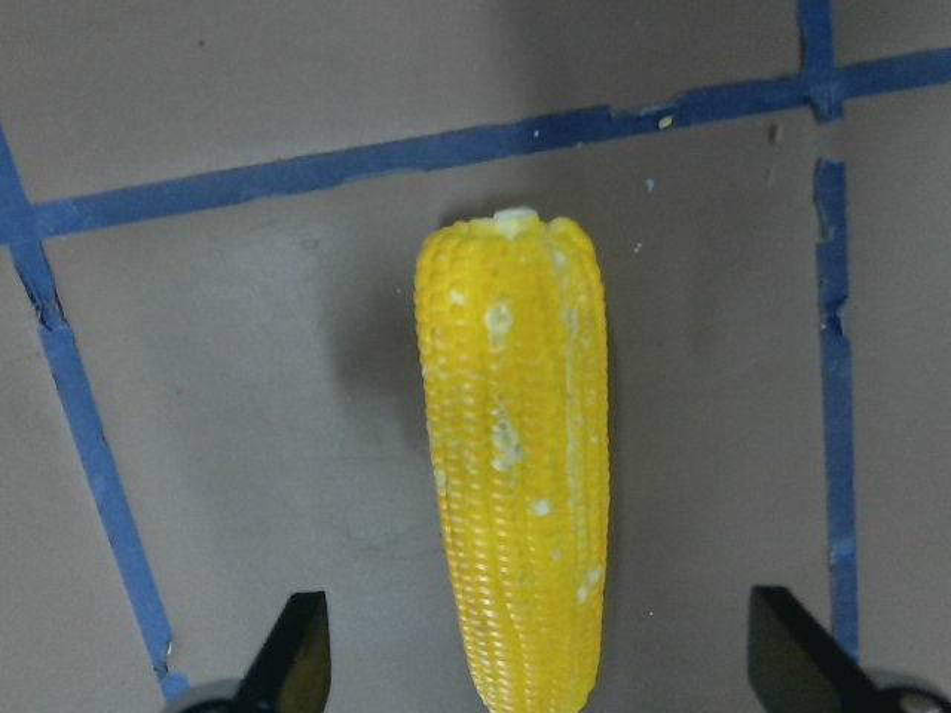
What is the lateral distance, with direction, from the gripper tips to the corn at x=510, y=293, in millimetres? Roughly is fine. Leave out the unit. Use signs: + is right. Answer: -6
